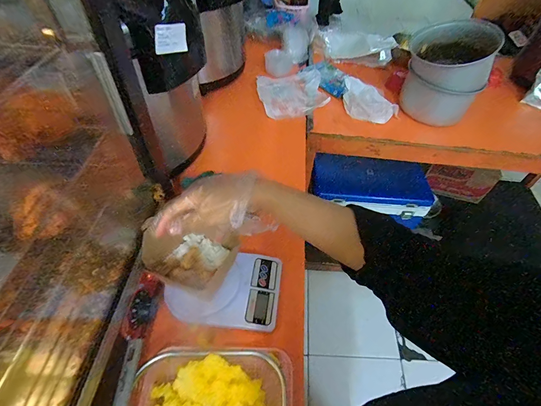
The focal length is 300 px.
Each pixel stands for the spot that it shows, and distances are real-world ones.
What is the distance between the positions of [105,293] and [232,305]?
19.2 cm

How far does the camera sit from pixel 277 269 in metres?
0.593

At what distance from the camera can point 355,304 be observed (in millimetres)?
535

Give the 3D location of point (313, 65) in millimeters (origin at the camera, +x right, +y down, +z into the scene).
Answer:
(152, -480, 1056)

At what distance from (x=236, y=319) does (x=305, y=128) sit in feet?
1.885

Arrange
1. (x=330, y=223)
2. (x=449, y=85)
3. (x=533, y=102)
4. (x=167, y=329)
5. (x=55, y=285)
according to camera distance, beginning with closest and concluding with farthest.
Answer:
(x=330, y=223) < (x=55, y=285) < (x=167, y=329) < (x=449, y=85) < (x=533, y=102)

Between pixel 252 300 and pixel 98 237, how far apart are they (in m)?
0.267

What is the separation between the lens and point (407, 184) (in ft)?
3.115

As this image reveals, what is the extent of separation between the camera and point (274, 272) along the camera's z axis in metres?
0.585

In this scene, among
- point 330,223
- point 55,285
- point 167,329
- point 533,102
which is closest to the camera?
point 330,223

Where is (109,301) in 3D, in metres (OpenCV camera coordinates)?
(-0.213, 0.132, 0.427)

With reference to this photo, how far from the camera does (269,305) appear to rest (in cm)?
54.3

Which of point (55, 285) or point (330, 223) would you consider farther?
point (55, 285)

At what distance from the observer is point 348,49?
1.266m

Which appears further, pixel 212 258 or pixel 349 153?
pixel 349 153

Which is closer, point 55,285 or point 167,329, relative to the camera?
point 55,285

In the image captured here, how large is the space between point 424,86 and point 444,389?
0.790 m

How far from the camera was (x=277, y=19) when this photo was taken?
1181mm

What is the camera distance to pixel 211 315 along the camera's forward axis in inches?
20.42

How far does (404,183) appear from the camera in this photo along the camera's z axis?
0.947 metres

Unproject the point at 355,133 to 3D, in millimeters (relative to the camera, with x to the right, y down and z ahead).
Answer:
(251, -202, 871)

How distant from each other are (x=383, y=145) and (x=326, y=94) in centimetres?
24.5

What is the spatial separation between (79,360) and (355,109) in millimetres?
872
